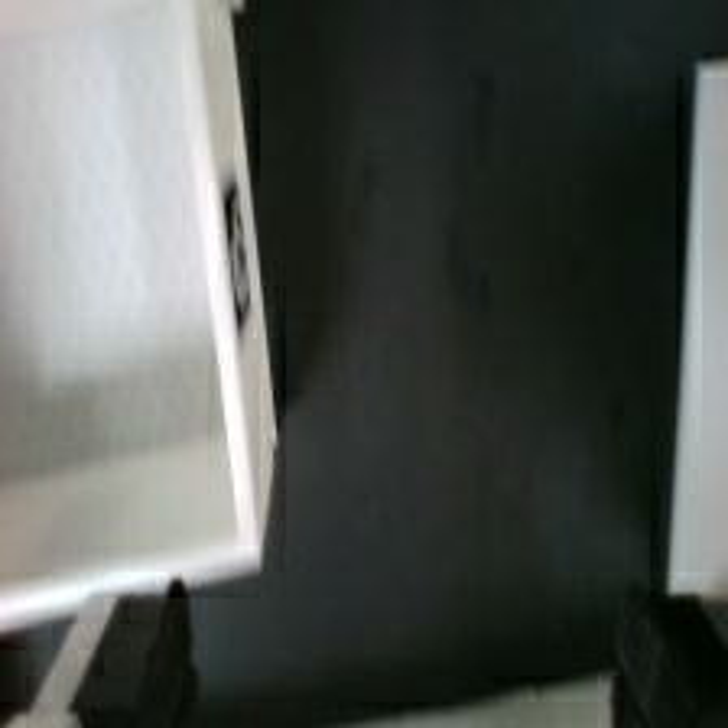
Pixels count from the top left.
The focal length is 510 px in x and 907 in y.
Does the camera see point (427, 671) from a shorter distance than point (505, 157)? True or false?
false
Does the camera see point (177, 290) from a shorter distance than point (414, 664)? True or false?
true
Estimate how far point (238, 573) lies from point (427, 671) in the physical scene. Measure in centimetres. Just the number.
7.6
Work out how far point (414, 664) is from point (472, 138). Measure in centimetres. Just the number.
11.3
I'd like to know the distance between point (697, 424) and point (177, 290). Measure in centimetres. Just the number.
18.5
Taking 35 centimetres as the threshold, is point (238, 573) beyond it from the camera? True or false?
false
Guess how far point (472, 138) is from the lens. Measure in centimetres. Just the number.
16.6
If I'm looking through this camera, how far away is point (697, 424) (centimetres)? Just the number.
18.8
